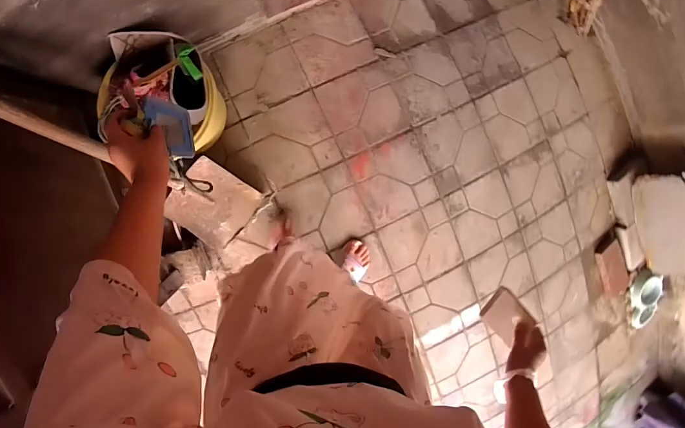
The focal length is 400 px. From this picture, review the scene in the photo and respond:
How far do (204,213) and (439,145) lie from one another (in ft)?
2.47

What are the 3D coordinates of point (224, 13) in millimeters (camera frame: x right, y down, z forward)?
(-282, -499, 862)

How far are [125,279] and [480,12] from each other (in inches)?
52.46

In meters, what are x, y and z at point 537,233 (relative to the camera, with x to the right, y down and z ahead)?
(0.721, 0.092, 1.331)

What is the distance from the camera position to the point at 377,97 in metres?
1.18

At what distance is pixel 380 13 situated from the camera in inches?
44.65

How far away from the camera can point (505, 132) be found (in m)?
1.27

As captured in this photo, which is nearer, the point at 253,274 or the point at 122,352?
the point at 122,352

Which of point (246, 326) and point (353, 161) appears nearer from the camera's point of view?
point (246, 326)

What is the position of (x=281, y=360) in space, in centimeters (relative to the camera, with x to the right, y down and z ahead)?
(-8.4, 22.5, 56.9)

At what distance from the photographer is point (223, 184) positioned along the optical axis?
1.09 m

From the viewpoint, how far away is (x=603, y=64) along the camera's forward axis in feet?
4.05

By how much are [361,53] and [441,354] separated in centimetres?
105.7

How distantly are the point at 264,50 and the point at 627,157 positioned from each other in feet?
4.69

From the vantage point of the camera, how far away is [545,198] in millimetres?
1319

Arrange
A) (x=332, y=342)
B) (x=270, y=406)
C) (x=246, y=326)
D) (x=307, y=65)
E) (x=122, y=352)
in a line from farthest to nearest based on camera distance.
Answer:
(x=307, y=65) > (x=332, y=342) > (x=246, y=326) > (x=270, y=406) > (x=122, y=352)

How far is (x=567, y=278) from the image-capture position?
138.3cm

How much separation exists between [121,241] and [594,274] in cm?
164.4

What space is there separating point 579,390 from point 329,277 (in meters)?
1.49

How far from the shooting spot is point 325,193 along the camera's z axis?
3.914ft

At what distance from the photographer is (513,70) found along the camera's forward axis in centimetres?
123.7

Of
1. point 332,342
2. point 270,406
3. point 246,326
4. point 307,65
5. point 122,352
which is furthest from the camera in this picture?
point 307,65

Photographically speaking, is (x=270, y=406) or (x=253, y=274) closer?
(x=270, y=406)
